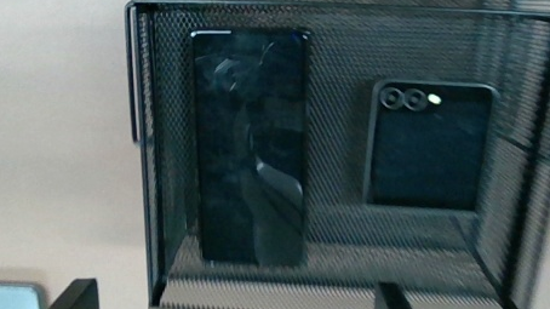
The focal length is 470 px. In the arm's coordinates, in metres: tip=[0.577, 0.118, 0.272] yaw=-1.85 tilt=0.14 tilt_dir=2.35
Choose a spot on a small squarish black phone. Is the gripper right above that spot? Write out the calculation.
Small squarish black phone: at (427, 144)
Spot straight below the gripper: (266, 168)
Offset right in the picture ≈ 0.096 m
Offset up in the picture ≈ 0.016 m
Picture right, in the arm's axes = (cos(yaw), sin(yaw)) = (cos(-1.85), sin(-1.85)) = (-0.276, -0.961)
Picture up, in the arm's axes = (-sin(yaw), cos(yaw)) = (0.961, -0.276)
Move = offset right × picture right + offset up × picture up = 0.096 × (-0.276, -0.961) + 0.016 × (0.961, -0.276) = (-0.011, -0.097) m
New position = tip + move = (0.577, 0.118) + (-0.011, -0.097) = (0.566, 0.021) m
Distance to move = √((-0.011)² + (-0.097)²) = 0.098 m
Lined up (within 0.02 m)? 0.098 ≥ 0.02, so no
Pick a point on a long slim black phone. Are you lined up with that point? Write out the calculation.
Long slim black phone: at (250, 146)
Spot straight below the gripper: (266, 168)
Offset right in the picture ≈ -0.009 m
Offset up in the picture ≈ 0.015 m
Picture right, in the arm's axes = (cos(yaw), sin(yaw)) = (cos(-1.85), sin(-1.85)) = (-0.276, -0.961)
Picture up, in the arm's axes = (-sin(yaw), cos(yaw)) = (0.961, -0.276)
Move = offset right × picture right + offset up × picture up = -0.009 × (-0.276, -0.961) + 0.015 × (0.961, -0.276) = (0.017, 0.005) m
New position = tip + move = (0.577, 0.118) + (0.017, 0.005) = (0.594, 0.123) m
Distance to move = √(0.017² + 0.005²) = 0.018 m
Lined up (within 0.02 m)? 0.018 < 0.02, so yes
